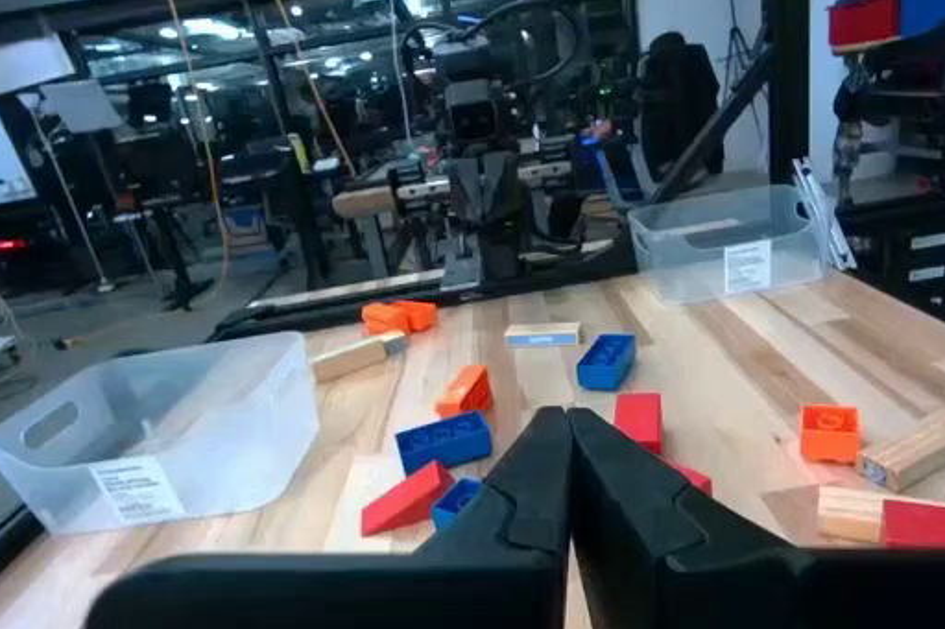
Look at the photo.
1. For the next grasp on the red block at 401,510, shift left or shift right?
left
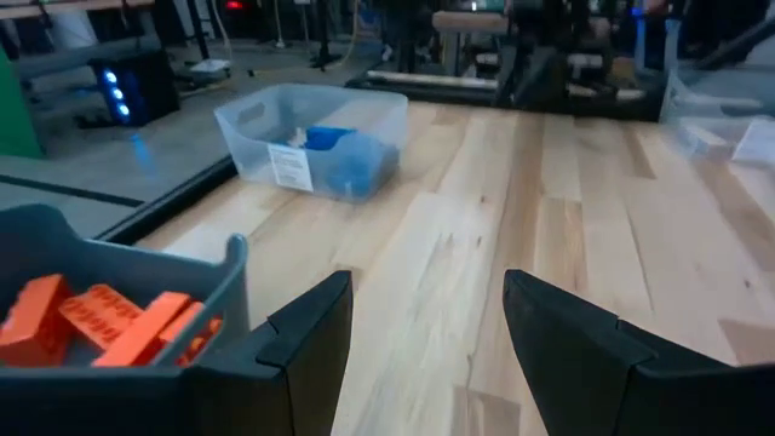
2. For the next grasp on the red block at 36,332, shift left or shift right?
left
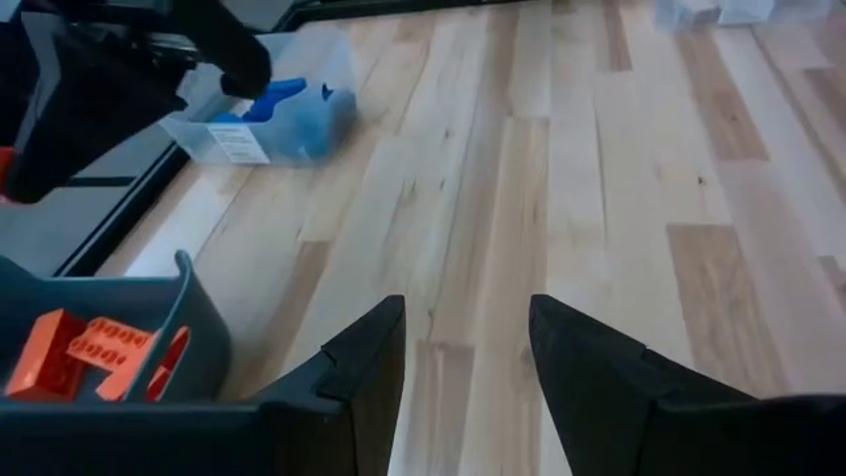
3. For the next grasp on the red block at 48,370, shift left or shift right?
left
